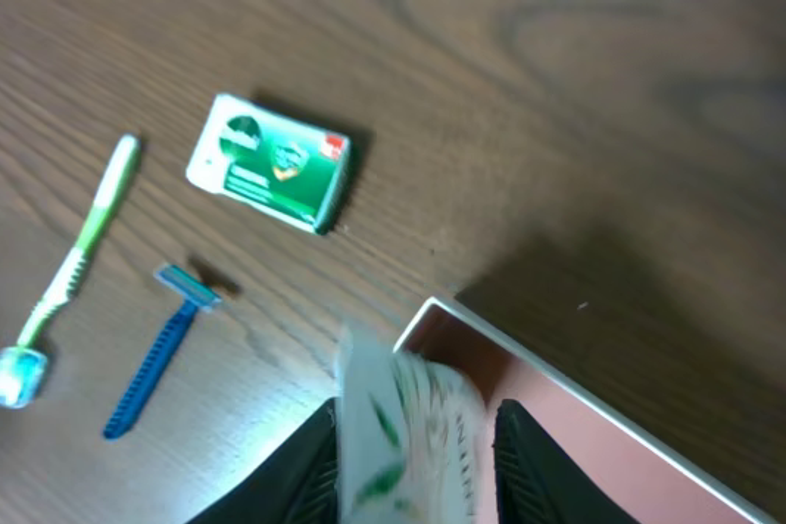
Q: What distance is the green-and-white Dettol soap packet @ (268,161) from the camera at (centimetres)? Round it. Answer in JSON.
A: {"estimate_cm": 27}
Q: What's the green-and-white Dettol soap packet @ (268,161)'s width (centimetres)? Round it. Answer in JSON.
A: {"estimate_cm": 5}
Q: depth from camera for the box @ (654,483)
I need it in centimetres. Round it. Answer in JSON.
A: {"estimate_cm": 25}
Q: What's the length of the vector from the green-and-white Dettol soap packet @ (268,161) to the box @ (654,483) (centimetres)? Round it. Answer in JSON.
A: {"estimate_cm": 27}
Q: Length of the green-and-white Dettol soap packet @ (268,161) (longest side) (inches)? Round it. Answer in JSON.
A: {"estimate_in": 4}
